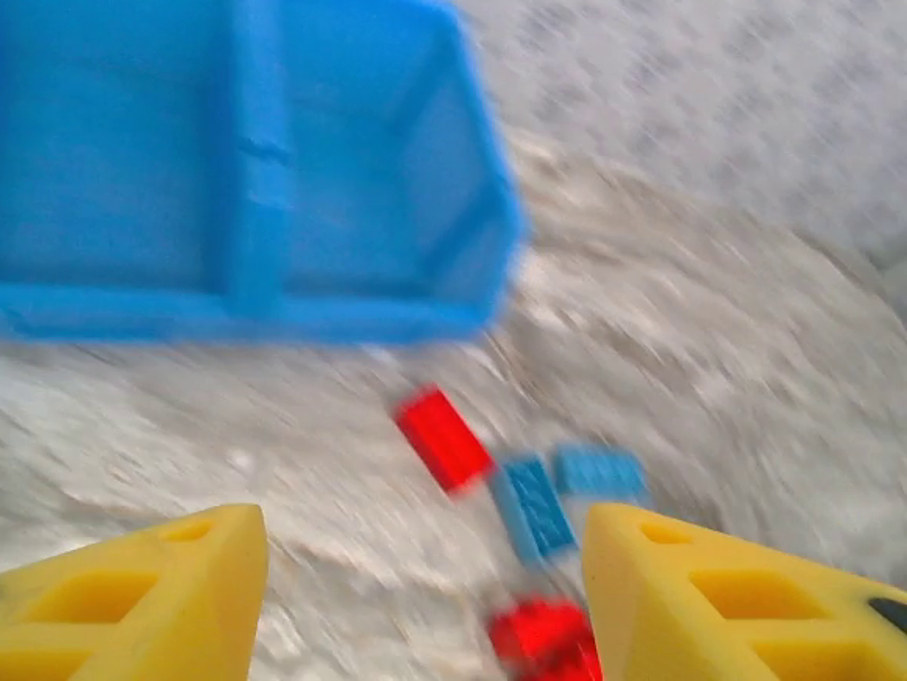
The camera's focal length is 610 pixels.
If the light blue brick at (x=523, y=492) were pushed farther away from the gripper in the camera view, which side of the gripper would it end up on, left or right?
right

If this photo were printed and then turned round through a half circle, which side would the blue bin at (x=180, y=135) be on, right or left?
right

Which way should the blue bin at (x=180, y=135) slide to get closer to the centre of the photo, left or right?
right

